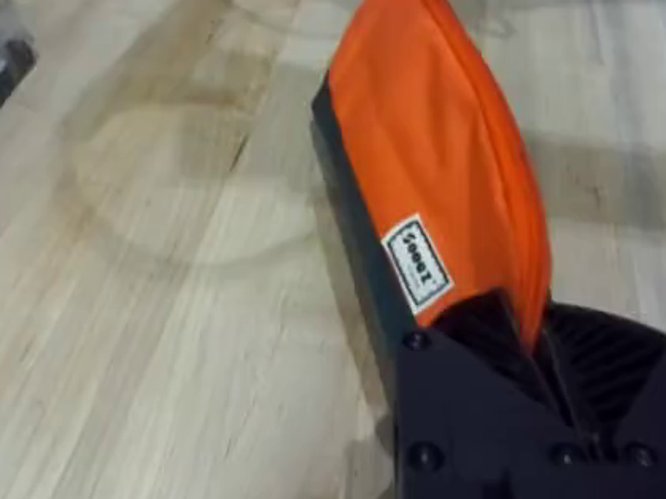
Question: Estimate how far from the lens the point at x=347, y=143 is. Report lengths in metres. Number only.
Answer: 0.248

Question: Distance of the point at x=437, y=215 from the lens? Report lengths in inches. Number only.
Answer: 8.1

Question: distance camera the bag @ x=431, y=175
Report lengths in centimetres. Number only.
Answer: 21.0

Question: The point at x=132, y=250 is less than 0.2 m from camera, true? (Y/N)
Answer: N.

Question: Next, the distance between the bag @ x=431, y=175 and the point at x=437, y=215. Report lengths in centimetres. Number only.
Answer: 1.6

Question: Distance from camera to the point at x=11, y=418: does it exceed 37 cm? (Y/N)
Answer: N.

